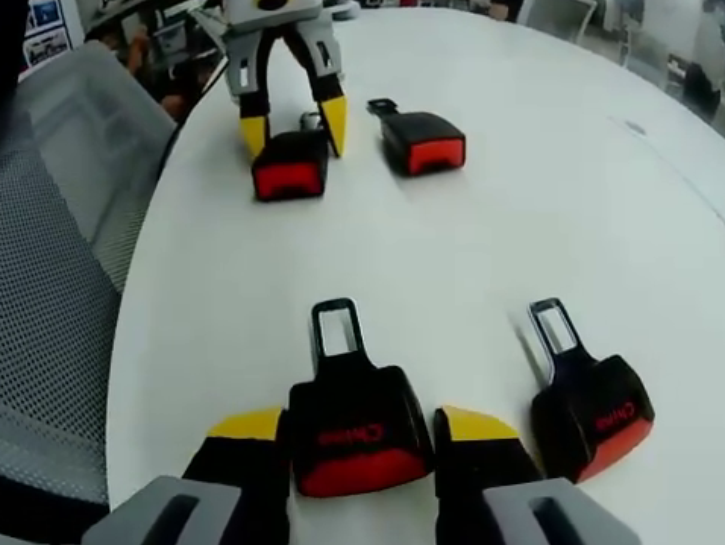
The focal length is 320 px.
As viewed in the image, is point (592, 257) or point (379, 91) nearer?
point (592, 257)

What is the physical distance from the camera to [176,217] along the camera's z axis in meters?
0.229

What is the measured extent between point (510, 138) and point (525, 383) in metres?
0.238

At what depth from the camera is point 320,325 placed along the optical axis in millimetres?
155

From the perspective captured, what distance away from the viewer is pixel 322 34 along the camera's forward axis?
213 mm

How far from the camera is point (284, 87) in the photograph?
41.7 centimetres

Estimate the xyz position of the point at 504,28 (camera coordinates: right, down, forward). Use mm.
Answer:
(519, -874, 818)

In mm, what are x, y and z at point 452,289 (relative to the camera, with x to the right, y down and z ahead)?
(48, 9, 164)

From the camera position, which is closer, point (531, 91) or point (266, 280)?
point (266, 280)

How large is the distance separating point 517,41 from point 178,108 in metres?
1.515

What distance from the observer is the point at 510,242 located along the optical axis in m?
0.183

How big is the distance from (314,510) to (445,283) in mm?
127

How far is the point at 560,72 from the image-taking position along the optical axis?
46.5cm

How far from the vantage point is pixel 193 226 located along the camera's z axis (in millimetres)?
218

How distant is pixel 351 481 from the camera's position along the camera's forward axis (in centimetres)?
8.8

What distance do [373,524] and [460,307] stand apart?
0.110 metres

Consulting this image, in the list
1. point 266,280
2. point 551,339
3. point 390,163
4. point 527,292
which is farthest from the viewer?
point 390,163

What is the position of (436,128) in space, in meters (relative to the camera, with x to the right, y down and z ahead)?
(0.057, -0.110, 0.224)

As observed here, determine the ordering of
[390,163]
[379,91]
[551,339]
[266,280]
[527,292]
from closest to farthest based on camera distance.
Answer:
[551,339] < [527,292] < [266,280] < [390,163] < [379,91]

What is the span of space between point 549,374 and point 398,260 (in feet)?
0.334

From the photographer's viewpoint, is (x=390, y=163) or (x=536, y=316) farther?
(x=390, y=163)

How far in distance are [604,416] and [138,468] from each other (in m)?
0.206

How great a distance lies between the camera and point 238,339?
0.505ft
